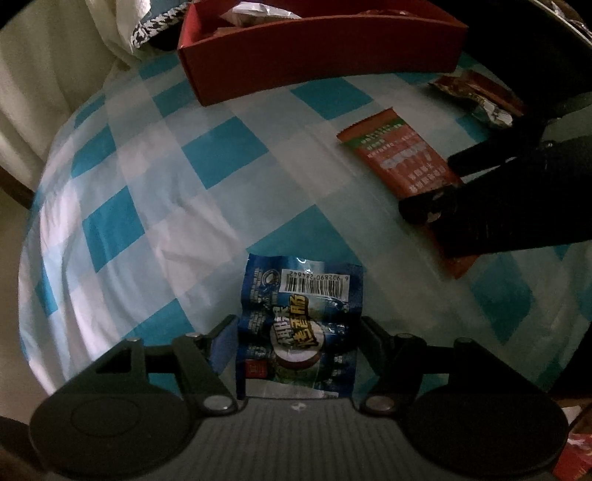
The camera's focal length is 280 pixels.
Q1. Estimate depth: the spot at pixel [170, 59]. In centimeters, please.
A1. Approximately 26.3 cm.

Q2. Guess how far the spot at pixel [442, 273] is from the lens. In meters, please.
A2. Approximately 0.168 m.

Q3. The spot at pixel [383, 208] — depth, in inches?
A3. Approximately 7.3 in.

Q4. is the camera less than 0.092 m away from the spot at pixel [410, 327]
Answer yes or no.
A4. No.

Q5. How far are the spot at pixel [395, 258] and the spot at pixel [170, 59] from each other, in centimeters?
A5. Approximately 35.8 cm.

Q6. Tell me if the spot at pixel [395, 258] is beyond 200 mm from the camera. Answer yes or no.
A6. No.

